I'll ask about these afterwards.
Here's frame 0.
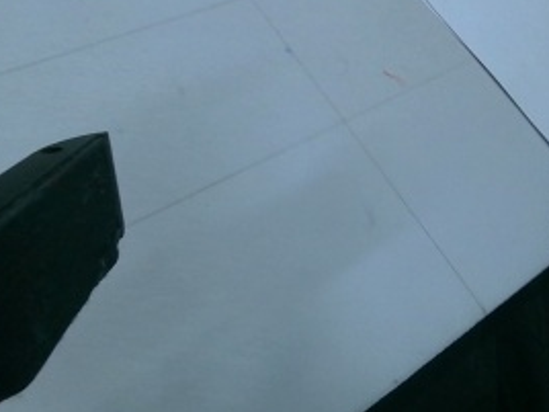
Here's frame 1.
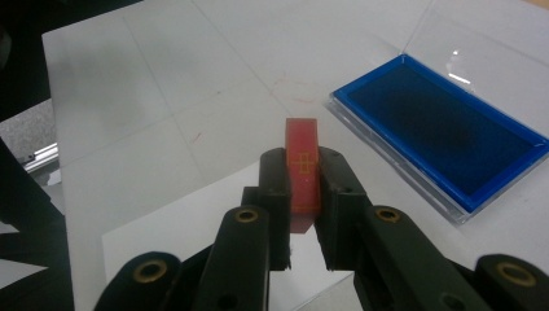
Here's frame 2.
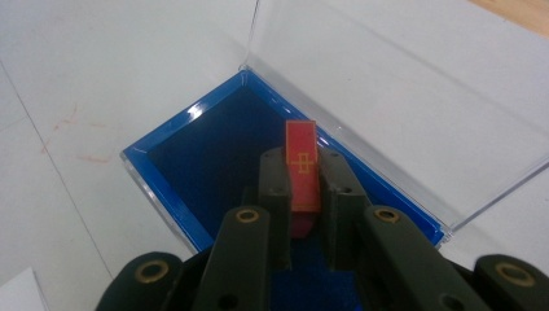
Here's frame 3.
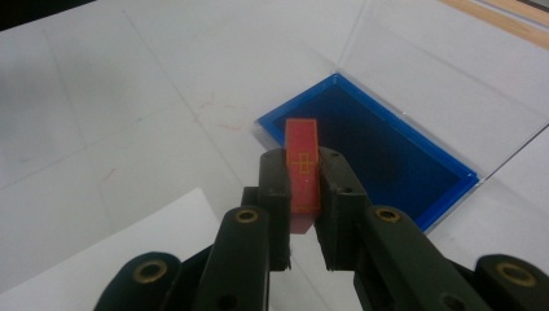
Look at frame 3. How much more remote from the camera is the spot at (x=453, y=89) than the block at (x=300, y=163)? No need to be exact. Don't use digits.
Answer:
six inches
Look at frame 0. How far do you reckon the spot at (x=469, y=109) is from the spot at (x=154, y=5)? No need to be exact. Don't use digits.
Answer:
seven inches
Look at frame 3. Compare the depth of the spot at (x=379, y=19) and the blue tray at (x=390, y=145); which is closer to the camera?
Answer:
the blue tray at (x=390, y=145)
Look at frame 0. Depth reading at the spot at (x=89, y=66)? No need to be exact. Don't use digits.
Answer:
eight inches
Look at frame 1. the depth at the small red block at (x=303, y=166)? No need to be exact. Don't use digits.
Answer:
four inches
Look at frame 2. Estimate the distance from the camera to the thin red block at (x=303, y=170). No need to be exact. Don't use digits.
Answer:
four inches
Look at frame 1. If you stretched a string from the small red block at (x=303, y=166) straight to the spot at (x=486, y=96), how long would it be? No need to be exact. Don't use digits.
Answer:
nine inches
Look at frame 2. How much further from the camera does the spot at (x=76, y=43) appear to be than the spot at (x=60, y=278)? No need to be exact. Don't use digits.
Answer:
three inches
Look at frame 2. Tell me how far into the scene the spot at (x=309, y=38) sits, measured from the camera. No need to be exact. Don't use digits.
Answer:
eight inches
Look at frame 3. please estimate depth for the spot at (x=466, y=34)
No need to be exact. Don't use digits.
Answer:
eleven inches
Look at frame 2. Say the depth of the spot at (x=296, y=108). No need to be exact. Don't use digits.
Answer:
six inches
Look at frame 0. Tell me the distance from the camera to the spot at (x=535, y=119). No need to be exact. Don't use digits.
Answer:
nine inches
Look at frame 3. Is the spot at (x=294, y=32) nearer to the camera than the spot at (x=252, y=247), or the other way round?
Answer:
the spot at (x=252, y=247)
